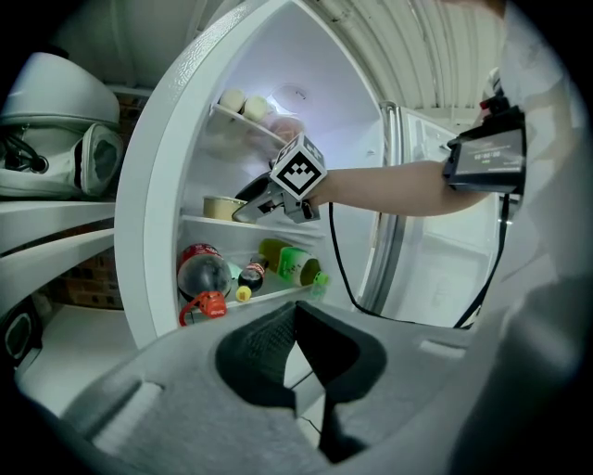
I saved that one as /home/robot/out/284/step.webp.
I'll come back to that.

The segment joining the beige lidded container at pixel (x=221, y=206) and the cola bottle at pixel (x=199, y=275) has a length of 0.14 metres.
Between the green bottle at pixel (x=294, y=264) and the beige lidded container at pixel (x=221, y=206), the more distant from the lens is the green bottle.
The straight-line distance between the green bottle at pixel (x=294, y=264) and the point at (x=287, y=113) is 0.52 metres.
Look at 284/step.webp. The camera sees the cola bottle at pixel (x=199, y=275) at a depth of 0.21 metres.
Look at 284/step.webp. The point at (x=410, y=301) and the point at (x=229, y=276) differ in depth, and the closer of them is the point at (x=229, y=276).
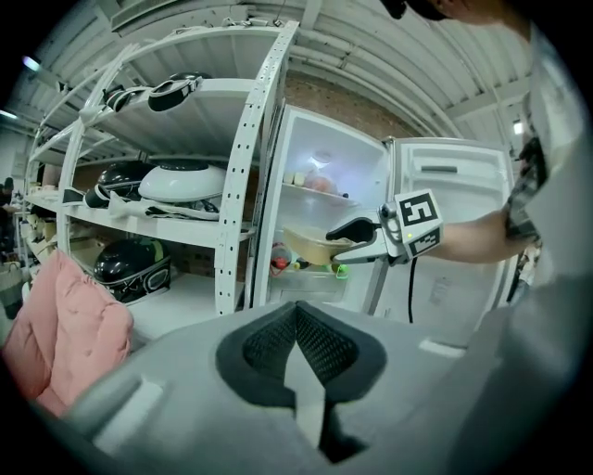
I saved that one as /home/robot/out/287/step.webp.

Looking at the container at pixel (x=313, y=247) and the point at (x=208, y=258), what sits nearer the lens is the container at pixel (x=313, y=247).
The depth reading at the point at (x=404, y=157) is 0.42 metres.
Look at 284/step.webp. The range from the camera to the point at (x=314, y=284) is 0.38 metres.
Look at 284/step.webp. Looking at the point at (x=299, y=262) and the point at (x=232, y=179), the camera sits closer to the point at (x=299, y=262).
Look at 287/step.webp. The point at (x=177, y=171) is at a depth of 0.34 metres.
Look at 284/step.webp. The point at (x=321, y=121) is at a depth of 0.42 metres.
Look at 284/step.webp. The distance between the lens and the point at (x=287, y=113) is 0.40 metres.
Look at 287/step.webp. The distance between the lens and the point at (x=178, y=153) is 0.72 metres.
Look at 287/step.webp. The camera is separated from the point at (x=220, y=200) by 0.50 metres.
